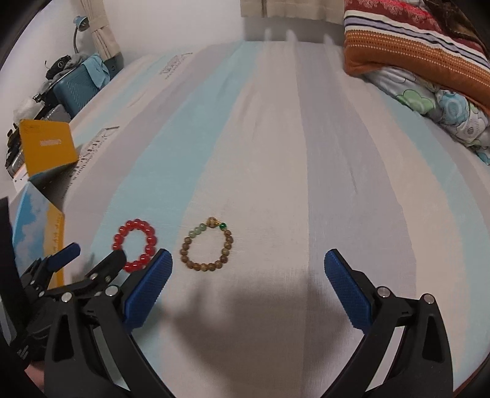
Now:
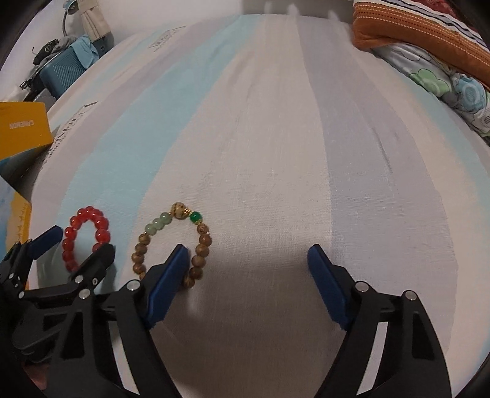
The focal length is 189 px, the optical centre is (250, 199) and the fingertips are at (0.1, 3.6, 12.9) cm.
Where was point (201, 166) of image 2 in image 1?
[224, 192]
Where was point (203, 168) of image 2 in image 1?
[226, 193]
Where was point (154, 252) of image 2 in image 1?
[195, 249]
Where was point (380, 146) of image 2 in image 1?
[351, 174]
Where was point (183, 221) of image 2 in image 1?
[214, 229]
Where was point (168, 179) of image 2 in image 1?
[201, 201]
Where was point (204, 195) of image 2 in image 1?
[228, 212]
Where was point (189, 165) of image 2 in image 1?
[215, 191]
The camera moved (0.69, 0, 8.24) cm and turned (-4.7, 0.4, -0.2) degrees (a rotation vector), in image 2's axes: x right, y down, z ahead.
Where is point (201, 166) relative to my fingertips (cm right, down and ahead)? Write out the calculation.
Same point in image 1: (224, 192)
Lens distortion: too large to triangulate
Depth: about 15.8 cm
Right of the camera: about -4.3 cm
Down from the camera: about -2.9 cm
From the fingertips = (right, down, depth) - fingertips = (-4.3, -2.9, 15.8) - (0.1, 3.6, 12.9) = (-4.4, -6.5, 2.9) cm
Between the fingers? no
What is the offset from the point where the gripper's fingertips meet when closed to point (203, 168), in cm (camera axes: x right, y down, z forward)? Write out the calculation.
Same point in image 1: (226, 193)
Lens distortion: small
With the camera's turn undone = (226, 193) rotated by (4.7, -0.4, 0.2) degrees = (225, 177)
Disparity in x = 225 - 203 = 22 px
Pixels from centre = 225 - 250 = -25 px
Depth = (focal length * move right - pixels from centre * move ahead) / disparity = (189 * 0.69 - (-25) * 8.24) / 22 = (130.41 - (-206)) / 22 = 336.41 / 22 = 15.3 cm
Right of the camera = (x - centre x) * depth / focal length = (203 - 250) * 15.3 / 189 = -3.8 cm
Down from the camera = (y - centre y) * depth / focal length = (168 - 199) * 15.3 / 189 = -2.5 cm
From the fingertips = (right, down, depth) - fingertips = (-3.8, -2.5, 15.3) - (0.1, 3.6, 12.9) = (-3.9, -6.1, 2.4) cm
Between the fingers? no
